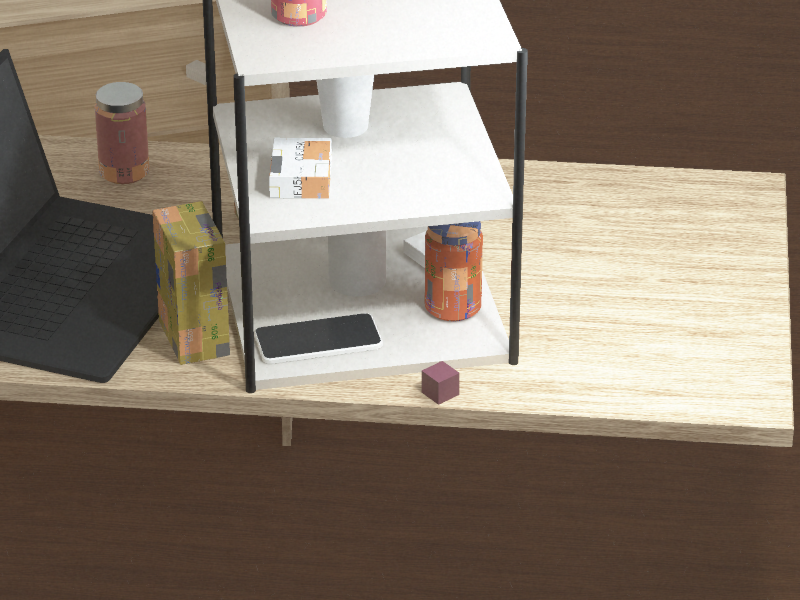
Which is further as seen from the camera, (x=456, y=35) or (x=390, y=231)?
(x=390, y=231)

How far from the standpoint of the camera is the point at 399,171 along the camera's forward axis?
3.213 metres

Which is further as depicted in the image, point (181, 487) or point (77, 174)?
point (181, 487)

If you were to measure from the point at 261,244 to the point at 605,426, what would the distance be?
1.798ft

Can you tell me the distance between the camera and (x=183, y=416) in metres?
4.668

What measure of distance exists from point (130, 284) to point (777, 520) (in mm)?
1461

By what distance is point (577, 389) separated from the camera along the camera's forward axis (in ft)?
10.573

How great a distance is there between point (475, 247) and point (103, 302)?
0.471 metres

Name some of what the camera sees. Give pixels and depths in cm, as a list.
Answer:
- block (440, 382): 318.1 cm
- box (301, 168): 316.1 cm

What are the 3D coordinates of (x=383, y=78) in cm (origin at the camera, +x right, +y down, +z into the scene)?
(-3.4, -46.2, 565.5)

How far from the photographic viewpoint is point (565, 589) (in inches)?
168.69

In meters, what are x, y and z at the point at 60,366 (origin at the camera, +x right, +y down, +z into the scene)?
(-0.406, 0.079, 3.242)

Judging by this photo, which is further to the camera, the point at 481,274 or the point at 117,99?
the point at 117,99

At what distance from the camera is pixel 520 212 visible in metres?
3.144

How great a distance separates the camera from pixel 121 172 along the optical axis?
3594 mm

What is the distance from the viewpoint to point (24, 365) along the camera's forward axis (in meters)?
3.259

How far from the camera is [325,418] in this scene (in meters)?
3.220

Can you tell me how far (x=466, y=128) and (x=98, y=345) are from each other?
0.518 meters
